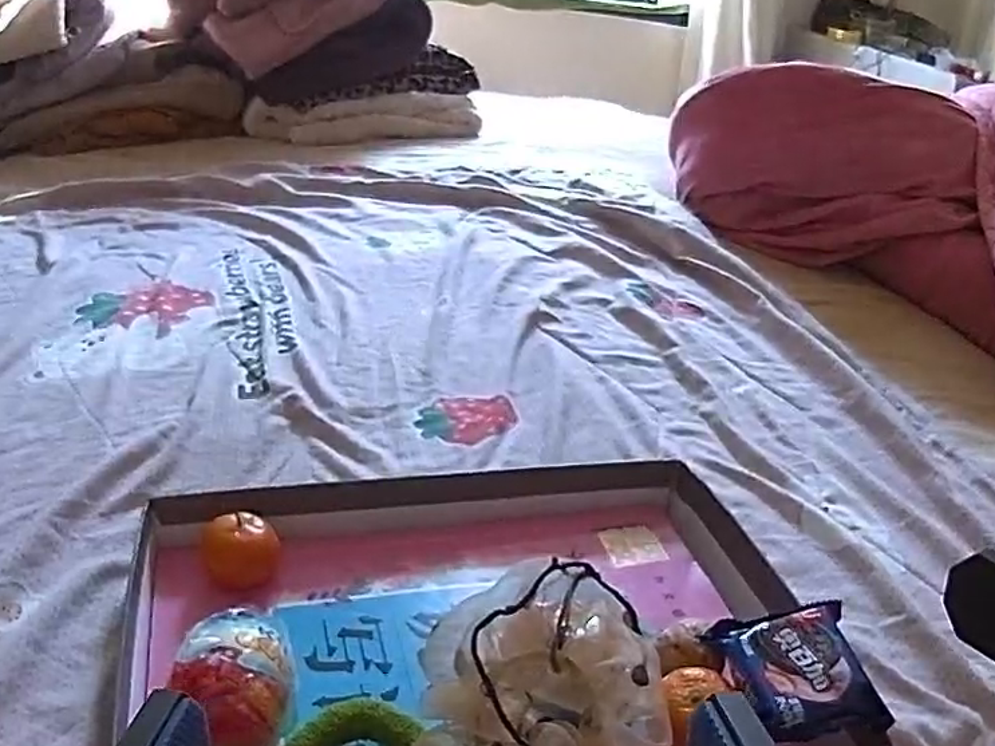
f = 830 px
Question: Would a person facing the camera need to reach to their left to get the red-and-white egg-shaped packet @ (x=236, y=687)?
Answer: No

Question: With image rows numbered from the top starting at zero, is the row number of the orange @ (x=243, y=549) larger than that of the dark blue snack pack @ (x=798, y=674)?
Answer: No

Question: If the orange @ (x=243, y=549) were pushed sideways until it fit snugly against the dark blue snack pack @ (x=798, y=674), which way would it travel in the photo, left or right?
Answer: Right

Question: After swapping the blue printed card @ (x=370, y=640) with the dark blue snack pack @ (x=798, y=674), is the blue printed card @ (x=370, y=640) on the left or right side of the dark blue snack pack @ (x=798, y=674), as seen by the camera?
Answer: Right

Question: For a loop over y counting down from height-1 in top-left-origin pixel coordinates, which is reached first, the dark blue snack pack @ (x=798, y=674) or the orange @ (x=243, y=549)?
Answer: The dark blue snack pack

